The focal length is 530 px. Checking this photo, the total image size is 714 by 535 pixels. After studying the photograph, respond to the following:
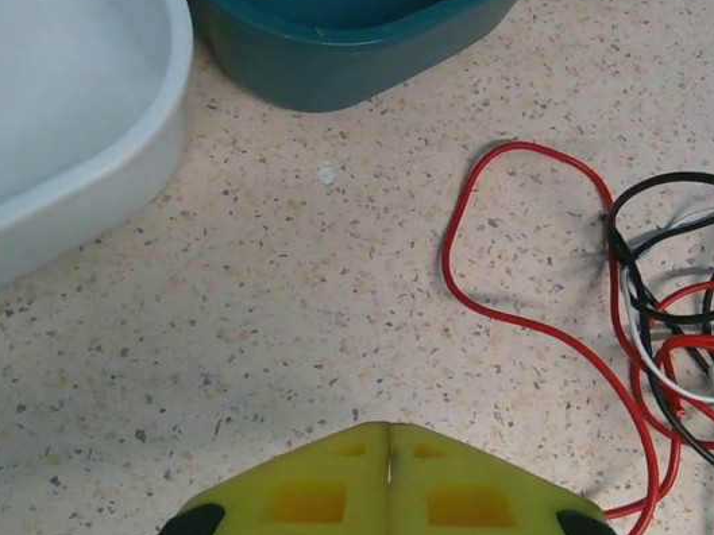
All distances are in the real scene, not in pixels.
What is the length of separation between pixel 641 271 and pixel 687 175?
0.171 ft

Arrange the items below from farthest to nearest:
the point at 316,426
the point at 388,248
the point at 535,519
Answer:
the point at 388,248
the point at 316,426
the point at 535,519

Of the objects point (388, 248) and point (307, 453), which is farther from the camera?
point (388, 248)

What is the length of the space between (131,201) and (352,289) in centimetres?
8.3

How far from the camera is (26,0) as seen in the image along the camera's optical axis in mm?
209

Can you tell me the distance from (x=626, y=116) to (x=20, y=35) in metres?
0.264

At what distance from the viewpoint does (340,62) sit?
166 millimetres

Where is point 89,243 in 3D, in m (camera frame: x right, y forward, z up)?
(-0.096, 0.193, 0.009)

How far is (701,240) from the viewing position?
0.774 ft

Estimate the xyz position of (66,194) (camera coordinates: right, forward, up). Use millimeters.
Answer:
(-72, 133, 18)

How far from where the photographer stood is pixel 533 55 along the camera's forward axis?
0.809ft

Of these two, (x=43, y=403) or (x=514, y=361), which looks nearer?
(x=43, y=403)

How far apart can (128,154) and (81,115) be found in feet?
0.272

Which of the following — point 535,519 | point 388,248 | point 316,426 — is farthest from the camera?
point 388,248

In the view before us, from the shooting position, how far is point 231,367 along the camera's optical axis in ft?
0.622

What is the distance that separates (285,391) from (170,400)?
0.128 feet

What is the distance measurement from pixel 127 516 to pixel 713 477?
22.3 cm

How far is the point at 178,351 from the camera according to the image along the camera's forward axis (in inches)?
7.40

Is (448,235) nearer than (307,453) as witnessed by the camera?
No

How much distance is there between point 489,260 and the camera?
0.216m

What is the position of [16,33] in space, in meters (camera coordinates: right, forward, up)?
(-0.131, 0.205, 0.090)

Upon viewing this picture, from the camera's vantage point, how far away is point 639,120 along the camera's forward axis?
24.7 centimetres

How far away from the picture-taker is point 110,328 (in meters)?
0.186
